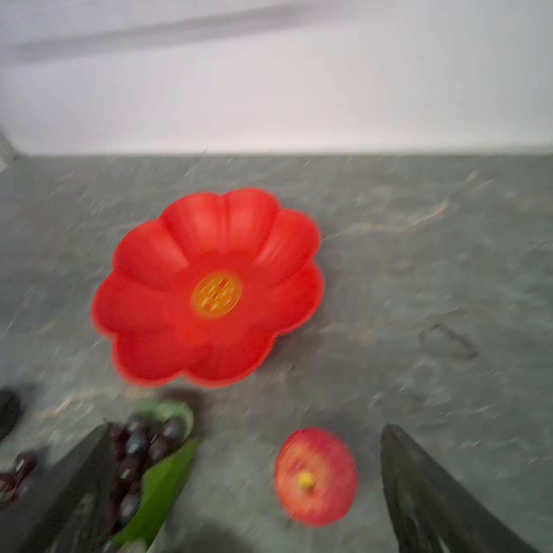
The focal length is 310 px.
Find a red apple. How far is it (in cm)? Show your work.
Pixel: (316, 476)
Edges: (274, 477), (357, 477)
Size in pixels = 357 - 274 = 83 px
Real size ~ 5.6 cm
Distance from the camera = focal length * real size / size in pixels = 310 * 5.6 / 83 = 20.9 cm
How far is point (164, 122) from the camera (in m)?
0.60
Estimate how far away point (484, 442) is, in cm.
24.0
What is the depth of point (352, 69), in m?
0.45
